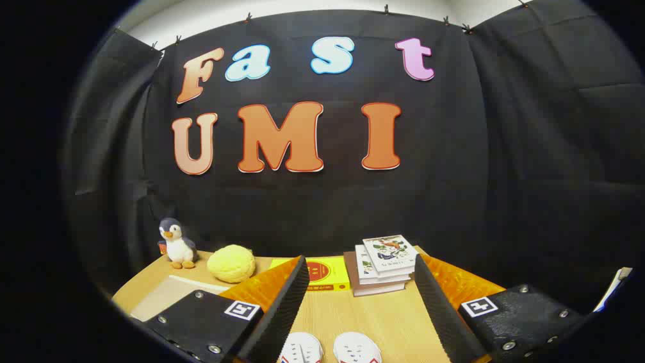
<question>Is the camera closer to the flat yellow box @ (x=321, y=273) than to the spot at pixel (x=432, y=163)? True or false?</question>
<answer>True</answer>
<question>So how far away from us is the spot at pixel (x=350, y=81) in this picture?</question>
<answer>The depth is 823 millimeters.</answer>
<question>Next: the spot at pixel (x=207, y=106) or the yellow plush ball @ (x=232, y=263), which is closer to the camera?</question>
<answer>The yellow plush ball @ (x=232, y=263) is closest.</answer>
